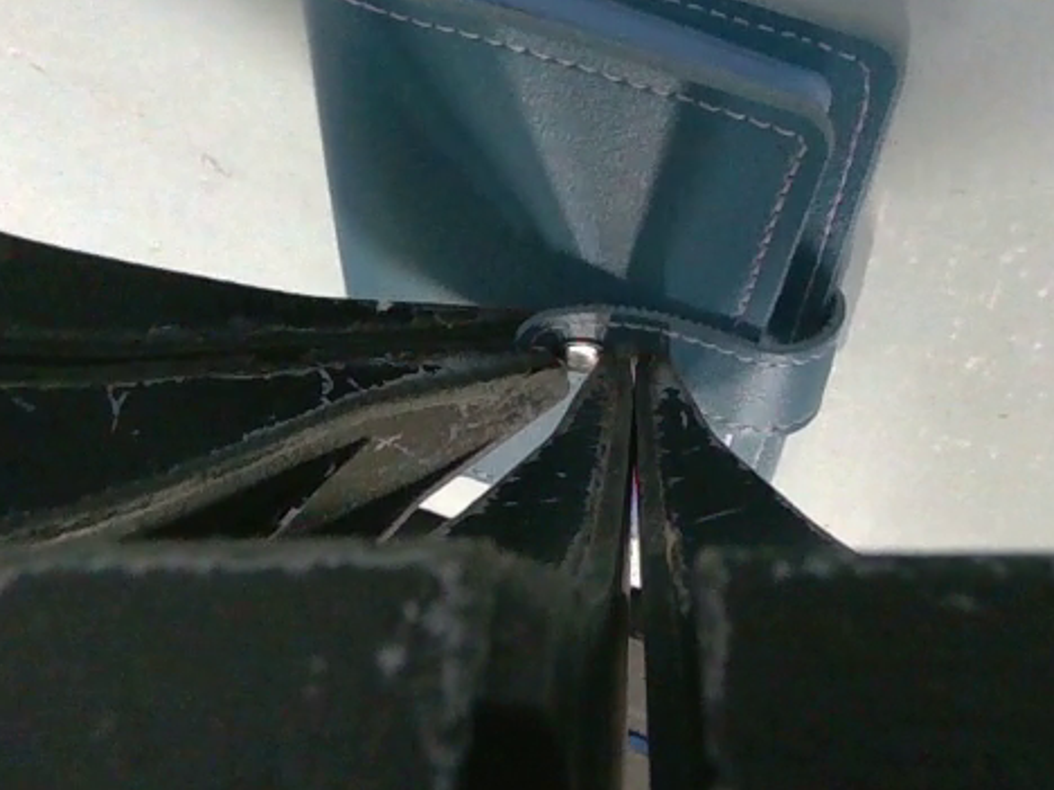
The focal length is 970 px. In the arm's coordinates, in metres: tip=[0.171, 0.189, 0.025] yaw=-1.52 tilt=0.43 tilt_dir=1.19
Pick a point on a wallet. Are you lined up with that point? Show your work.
Wallet: pixel (600, 129)
Spot straight below the gripper: (674, 306)
Offset right in the picture: about -0.004 m
Offset up in the picture: about 0.044 m
Picture right, in the arm's axes = (cos(yaw), sin(yaw)) = (cos(-1.52), sin(-1.52)) = (0.051, -0.999)
Picture up, in the arm's axes = (-sin(yaw), cos(yaw)) = (0.999, 0.051)
Move = offset right * picture right + offset up * picture up = -0.004 * (0.051, -0.999) + 0.044 * (0.999, 0.051) = (0.044, 0.006) m
New position = tip + move = (0.171, 0.189) + (0.044, 0.006) = (0.215, 0.195) m
Distance to move = sqrt(0.044^2 + 0.006^2) = 0.044 m
Lined up (within 0.02 m)? 0.044 >= 0.02, so no
